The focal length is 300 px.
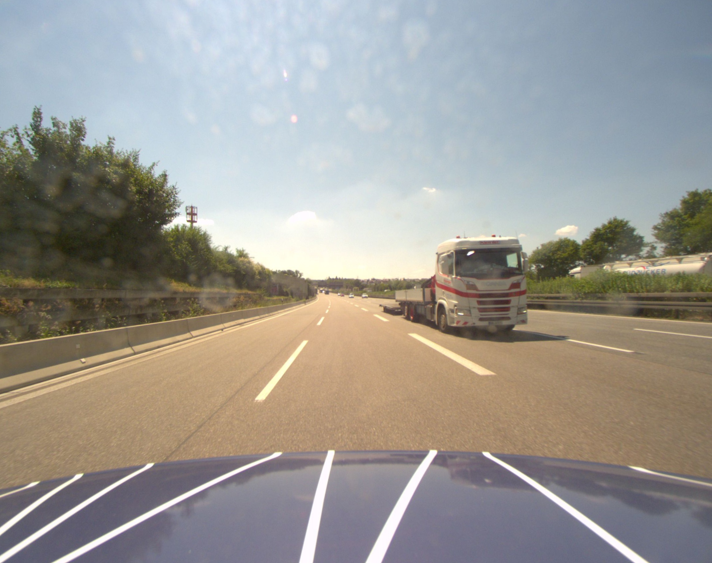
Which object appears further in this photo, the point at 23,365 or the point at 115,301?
the point at 115,301

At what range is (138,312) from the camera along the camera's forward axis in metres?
10.5

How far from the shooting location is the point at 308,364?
7259 mm

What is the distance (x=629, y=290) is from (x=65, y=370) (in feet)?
75.2

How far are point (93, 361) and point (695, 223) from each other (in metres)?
50.0

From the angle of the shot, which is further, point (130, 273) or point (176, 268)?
point (176, 268)

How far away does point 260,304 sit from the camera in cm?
2555

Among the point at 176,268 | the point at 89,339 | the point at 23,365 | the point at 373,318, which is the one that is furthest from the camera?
the point at 373,318

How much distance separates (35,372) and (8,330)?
5.55 feet

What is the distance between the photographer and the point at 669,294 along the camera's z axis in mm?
15369

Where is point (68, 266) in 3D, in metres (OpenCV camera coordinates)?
(-10.16, -0.54, 9.82)

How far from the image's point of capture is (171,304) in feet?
43.2

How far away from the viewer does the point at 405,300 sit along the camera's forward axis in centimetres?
1748

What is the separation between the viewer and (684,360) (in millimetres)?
7176

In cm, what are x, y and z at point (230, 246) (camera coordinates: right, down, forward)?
(-1079, -289, 2498)

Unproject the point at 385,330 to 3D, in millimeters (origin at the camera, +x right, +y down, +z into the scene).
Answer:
(1283, 2284, 13870)

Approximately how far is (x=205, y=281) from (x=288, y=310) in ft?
48.3

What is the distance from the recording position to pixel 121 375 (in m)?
6.42

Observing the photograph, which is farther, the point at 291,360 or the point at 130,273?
the point at 130,273

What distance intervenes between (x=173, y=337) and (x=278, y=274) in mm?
35620

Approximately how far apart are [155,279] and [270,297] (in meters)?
20.4

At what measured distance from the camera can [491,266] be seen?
13.1 meters

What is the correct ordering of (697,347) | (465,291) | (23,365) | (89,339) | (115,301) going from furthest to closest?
(465,291)
(115,301)
(697,347)
(89,339)
(23,365)
